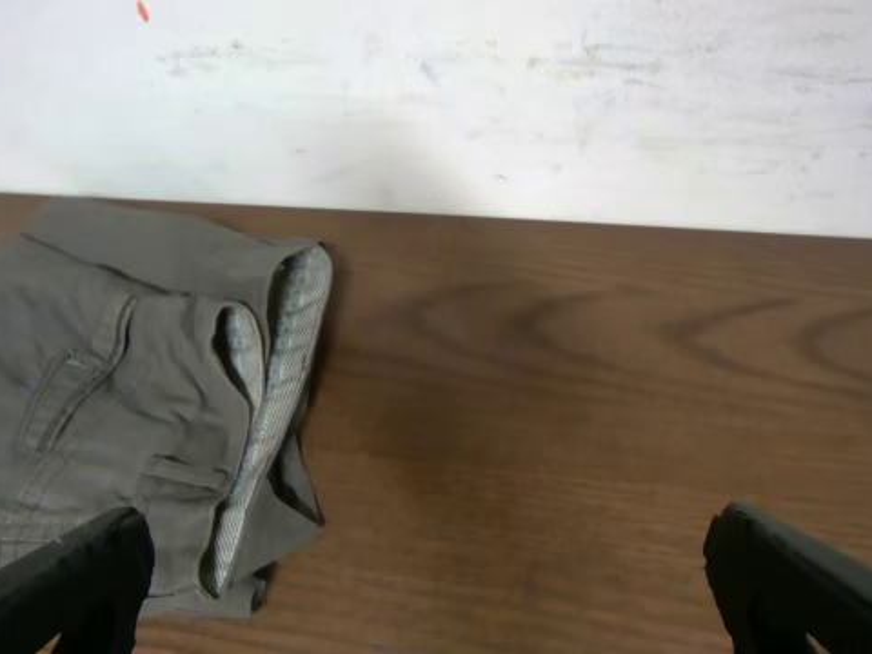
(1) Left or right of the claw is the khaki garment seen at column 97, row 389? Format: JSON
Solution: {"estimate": "left"}
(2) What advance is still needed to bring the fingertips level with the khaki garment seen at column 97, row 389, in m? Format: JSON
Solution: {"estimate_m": 0.238}
